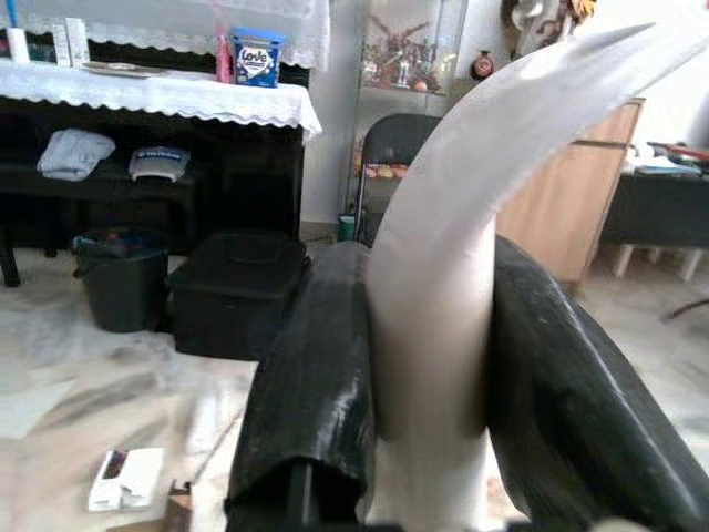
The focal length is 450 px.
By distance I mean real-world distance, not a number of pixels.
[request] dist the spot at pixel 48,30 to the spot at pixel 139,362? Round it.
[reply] Looks like 113 cm.
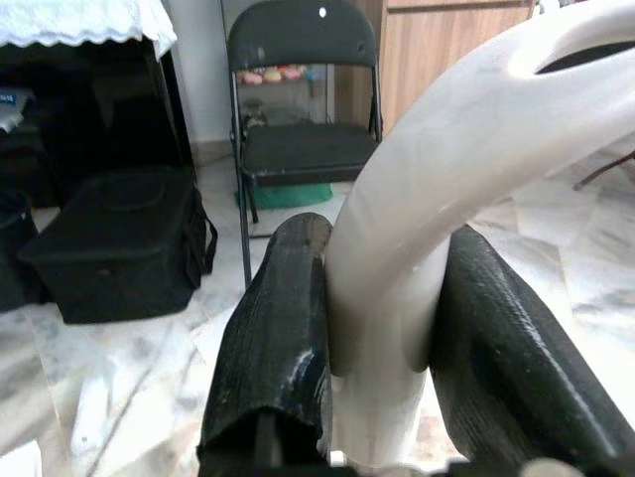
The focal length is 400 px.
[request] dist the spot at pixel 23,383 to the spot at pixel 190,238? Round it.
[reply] Looks like 49 cm.
